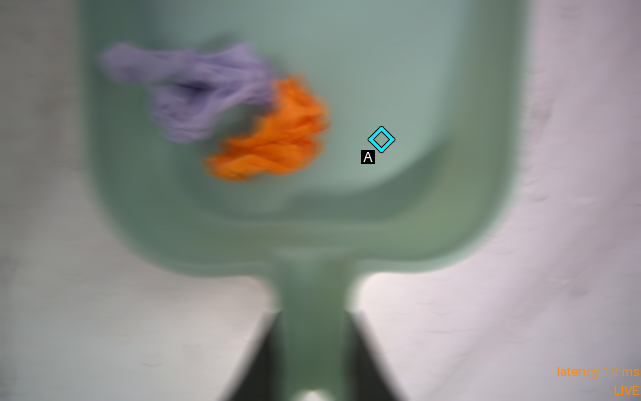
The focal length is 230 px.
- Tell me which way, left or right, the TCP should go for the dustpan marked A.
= right
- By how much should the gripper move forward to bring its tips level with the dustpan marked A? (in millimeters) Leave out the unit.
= 37
